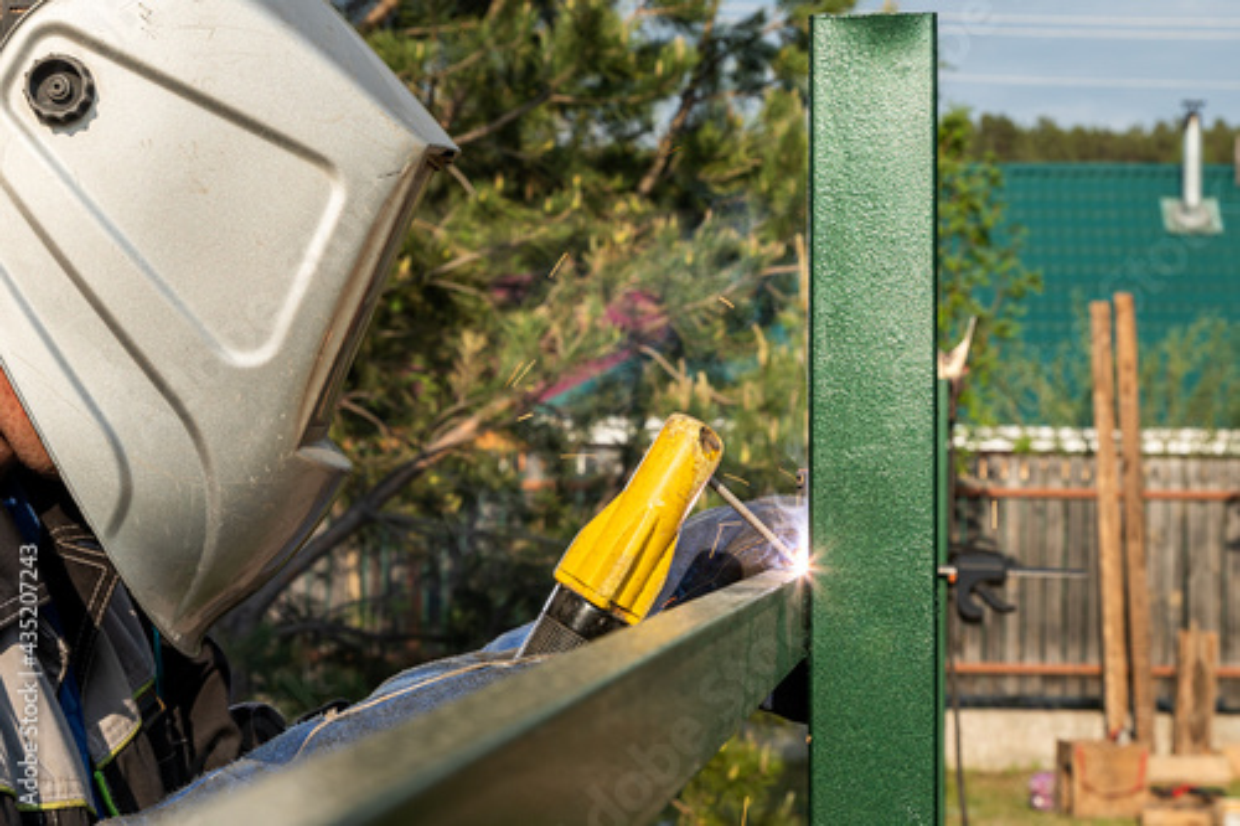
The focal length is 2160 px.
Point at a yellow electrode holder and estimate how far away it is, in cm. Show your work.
Pixel: (643, 524)
Opposite edges: (593, 603), (703, 425)
Size in the image = √((703 − 593)² + (603 − 425)²) = 209 px
Real size ≈ 11.9 cm
Distance = focal length × real size ÷ size in the image = 2160 × 11.9 ÷ 209 = 123.0 cm
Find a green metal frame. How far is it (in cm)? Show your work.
Pixel: (559, 730)
Opposite edges: (162, 819), (802, 646)
Size in the image = √((802 − 162)² + (819 − 646)²) = 663 px
Real size ≈ 30.1 cm
Distance = focal length × real size ÷ size in the image = 2160 × 30.1 ÷ 663 = 98.1 cm
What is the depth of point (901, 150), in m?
1.16
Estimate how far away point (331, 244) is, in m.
1.28
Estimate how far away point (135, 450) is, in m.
1.27
